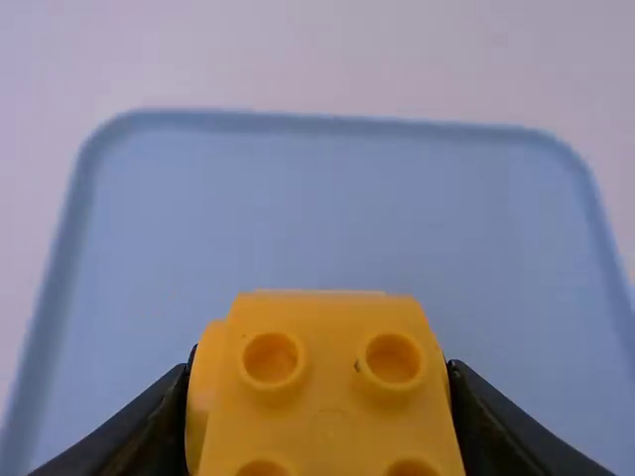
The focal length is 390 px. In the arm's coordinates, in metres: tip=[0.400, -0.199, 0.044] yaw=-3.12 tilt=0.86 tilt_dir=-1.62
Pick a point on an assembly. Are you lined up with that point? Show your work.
Assembly: at (329, 388)
Spot straight below the gripper: (321, 385)
Offset right in the image ≈ 0.000 m
Offset up in the image ≈ -0.002 m
Image right, in the arm's axes = (cos(yaw), sin(yaw)) = (cos(-3.12), sin(-3.12)) = (-1.000, -0.022)
Image up, in the arm's axes = (-sin(yaw), cos(yaw)) = (0.022, -1.000)
Move = offset right * image right + offset up * image up = 0.000 * (-1.000, -0.022) + (-0.002) * (0.022, -1.000) = (0.000, 0.002) m
Target = tip + move = (0.400, -0.199) + (0.000, 0.002) = (0.400, -0.197) m
Distance to move = sqrt(0.000^2 + 0.002^2) = 0.002 m
Lined up (within 0.02 m)? 0.002 < 0.02, so yes
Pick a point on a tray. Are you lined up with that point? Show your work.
Tray: at (327, 208)
Spot straight below the gripper: (321, 385)
Offset right in the image ≈ 0.010 m
Offset up in the image ≈ 0.091 m
Image right, in the arm's axes = (cos(yaw), sin(yaw)) = (cos(-3.12), sin(-3.12)) = (-1.000, -0.022)
Image up, in the arm's axes = (-sin(yaw), cos(yaw)) = (0.022, -1.000)
Move = offset right * image right + offset up * image up = 0.010 * (-1.000, -0.022) + 0.091 * (0.022, -1.000) = (-0.008, -0.091) m
Target = tip + move = (0.400, -0.199) + (-0.008, -0.091) = (0.392, -0.290) m
Distance to move = sqrt((-0.008)^2 + (-0.091)^2) = 0.091 m
Lined up (within 0.02 m)? 0.091 >= 0.02, so no
